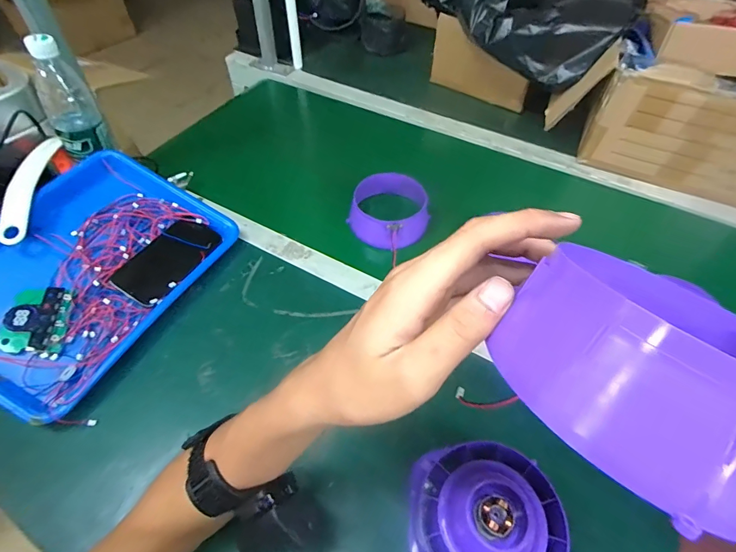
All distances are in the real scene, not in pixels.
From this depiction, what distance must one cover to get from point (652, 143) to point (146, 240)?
79.9 centimetres

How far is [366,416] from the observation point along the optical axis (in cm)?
19.3

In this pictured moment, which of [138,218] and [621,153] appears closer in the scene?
[138,218]

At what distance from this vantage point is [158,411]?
1.485 ft

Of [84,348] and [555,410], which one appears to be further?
[84,348]

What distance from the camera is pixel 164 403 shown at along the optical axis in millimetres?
457

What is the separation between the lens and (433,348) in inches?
6.92

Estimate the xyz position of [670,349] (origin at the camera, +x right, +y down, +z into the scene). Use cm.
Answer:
(10.9, 2.7, 14.4)

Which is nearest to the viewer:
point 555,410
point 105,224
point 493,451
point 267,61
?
point 555,410

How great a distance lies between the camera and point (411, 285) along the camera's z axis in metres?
0.186

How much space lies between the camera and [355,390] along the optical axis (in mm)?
192

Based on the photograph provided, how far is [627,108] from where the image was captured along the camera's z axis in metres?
0.636

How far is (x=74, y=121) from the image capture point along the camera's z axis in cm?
58.7

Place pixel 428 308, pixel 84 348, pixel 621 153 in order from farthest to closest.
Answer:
pixel 621 153, pixel 84 348, pixel 428 308

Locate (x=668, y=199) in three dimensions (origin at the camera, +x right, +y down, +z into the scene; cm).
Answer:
(52.1, -13.2, 69.3)

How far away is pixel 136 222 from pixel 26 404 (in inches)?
10.18

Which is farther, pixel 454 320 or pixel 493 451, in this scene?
pixel 493 451

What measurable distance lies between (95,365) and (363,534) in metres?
0.356

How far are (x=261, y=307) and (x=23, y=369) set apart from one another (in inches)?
10.65

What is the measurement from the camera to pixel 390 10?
3.339 ft

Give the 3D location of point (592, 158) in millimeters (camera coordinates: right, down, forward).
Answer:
(400, -210, 712)

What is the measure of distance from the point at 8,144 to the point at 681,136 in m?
1.001

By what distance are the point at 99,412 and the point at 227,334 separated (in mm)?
156
